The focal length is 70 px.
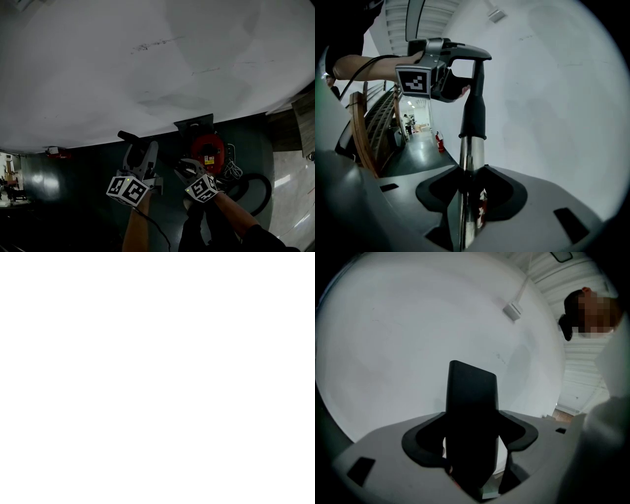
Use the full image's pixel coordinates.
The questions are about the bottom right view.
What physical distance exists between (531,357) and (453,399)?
0.497 meters

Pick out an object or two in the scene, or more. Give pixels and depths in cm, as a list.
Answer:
- black nozzle [471,414]: 9.6 cm

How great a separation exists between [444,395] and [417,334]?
21.7 cm

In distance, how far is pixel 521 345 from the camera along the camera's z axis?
33.5 cm

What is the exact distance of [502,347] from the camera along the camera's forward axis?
29.2cm

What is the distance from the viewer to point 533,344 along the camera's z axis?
0.375 meters

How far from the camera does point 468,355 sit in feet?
0.806

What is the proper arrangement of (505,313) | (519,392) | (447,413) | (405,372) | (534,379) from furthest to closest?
(534,379) → (519,392) → (505,313) → (405,372) → (447,413)

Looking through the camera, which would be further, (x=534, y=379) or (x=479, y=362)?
(x=534, y=379)

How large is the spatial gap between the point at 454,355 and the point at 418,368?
0.120 meters

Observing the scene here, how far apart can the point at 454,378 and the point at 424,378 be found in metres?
0.165

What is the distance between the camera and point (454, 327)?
8.54 inches

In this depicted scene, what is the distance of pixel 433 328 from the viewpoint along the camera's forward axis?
0.638 ft

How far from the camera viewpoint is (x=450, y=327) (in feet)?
0.697

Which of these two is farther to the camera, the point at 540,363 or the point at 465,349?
the point at 540,363

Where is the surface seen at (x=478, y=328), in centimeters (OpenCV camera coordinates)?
(2.1, -17.7, 24.6)

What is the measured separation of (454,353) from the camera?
0.751ft

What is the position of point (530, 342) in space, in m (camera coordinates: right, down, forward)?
(0.350, -0.214, 0.363)
